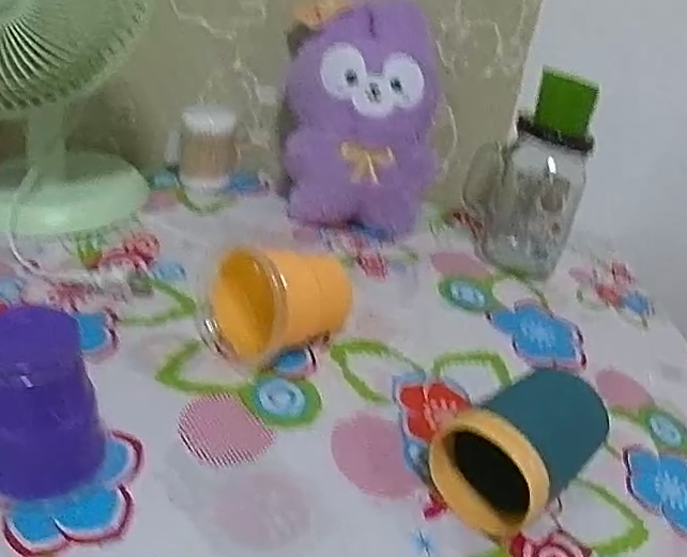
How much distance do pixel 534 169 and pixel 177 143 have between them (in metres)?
0.351

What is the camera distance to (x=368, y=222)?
61.1 centimetres

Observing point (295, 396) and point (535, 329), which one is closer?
point (295, 396)

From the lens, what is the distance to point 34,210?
515mm

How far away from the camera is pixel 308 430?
367mm

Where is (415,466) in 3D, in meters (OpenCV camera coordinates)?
(0.042, 0.104, 0.356)

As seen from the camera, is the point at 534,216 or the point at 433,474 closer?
the point at 433,474

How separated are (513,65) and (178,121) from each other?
1.148 ft

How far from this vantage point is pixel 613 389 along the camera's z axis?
0.470 meters

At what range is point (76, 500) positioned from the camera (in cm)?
28.9

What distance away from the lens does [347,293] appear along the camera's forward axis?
43.4 cm

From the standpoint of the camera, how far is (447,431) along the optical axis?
1.082ft

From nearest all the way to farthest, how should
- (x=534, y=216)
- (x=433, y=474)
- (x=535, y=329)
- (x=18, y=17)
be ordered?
(x=433, y=474) < (x=18, y=17) < (x=535, y=329) < (x=534, y=216)

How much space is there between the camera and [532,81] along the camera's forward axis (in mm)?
665

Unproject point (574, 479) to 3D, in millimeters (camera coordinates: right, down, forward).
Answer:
(144, 117, 373)

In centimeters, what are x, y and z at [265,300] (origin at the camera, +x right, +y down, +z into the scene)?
(-4.9, 1.4, 41.9)

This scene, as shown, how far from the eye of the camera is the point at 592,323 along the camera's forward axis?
556 millimetres

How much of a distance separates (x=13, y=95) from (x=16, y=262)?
5.23 inches

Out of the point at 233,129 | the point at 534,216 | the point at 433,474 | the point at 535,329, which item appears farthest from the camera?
the point at 233,129

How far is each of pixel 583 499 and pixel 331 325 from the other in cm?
19.5

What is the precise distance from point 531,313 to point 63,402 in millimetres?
398

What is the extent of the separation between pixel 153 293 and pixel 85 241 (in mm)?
102

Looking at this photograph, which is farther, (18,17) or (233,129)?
(233,129)
